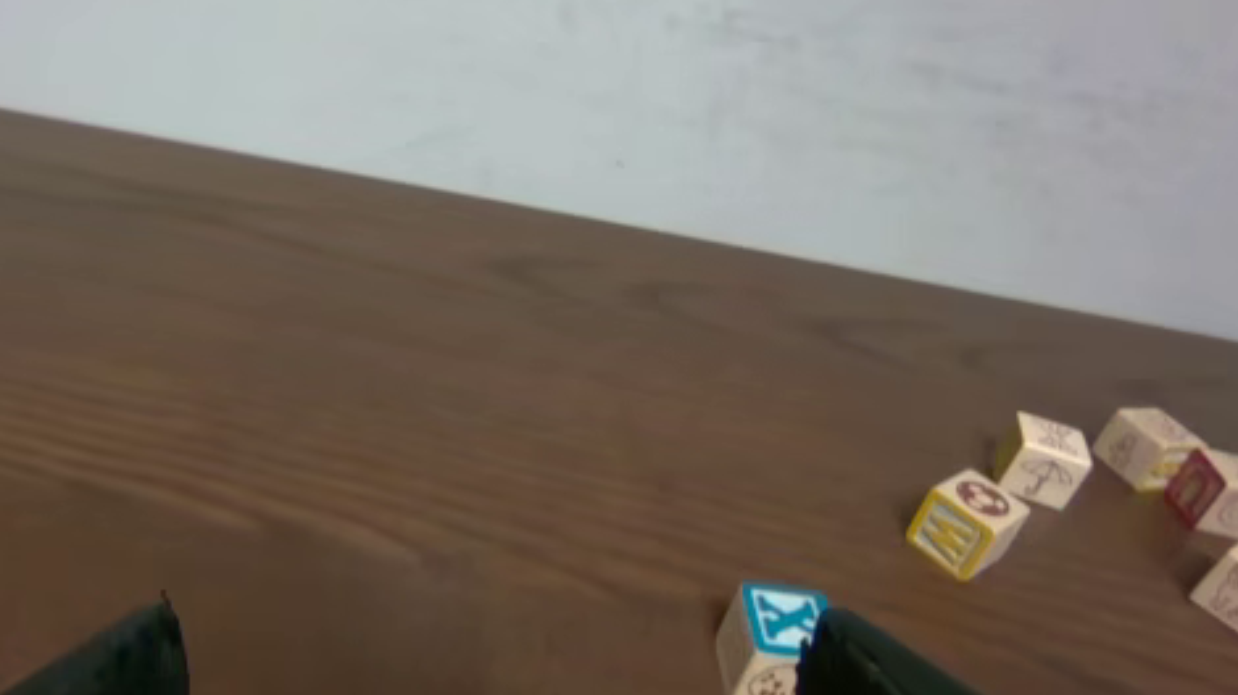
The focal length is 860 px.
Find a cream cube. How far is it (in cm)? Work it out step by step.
Location: (1141, 443)
Edge pixels: (1120, 472), (1169, 417)
Size in pixels = √((1169 − 1120)² + (472 − 417)²) = 74 px
Real size ≈ 3.6 cm
Depth = focal length × real size ÷ size in pixels = 860 × 3.6 ÷ 74 = 41.8 cm
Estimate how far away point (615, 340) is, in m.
0.474
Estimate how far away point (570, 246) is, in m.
0.566
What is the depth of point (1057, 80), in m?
0.520
